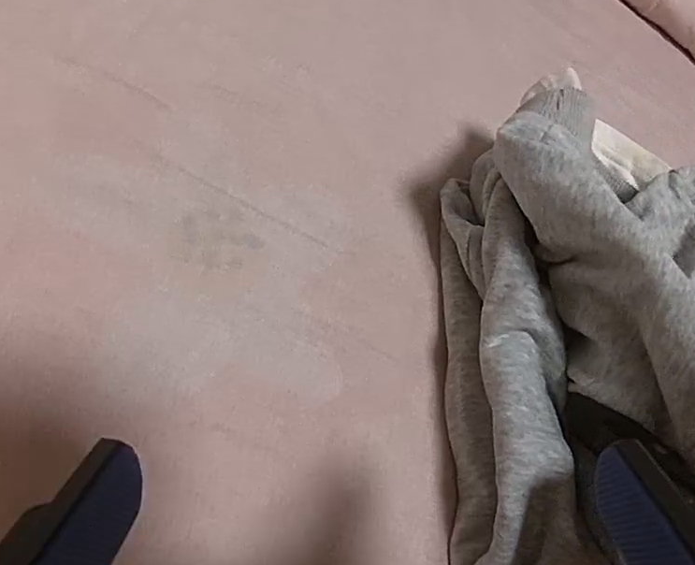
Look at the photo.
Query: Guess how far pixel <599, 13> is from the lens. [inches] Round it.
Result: 19in
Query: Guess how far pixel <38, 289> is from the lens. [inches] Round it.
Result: 7in
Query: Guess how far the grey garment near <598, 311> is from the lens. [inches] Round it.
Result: 8in
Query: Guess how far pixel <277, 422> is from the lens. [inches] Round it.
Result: 8in
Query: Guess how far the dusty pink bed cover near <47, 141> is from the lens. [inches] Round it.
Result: 8in
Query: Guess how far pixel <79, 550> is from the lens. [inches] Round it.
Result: 3in
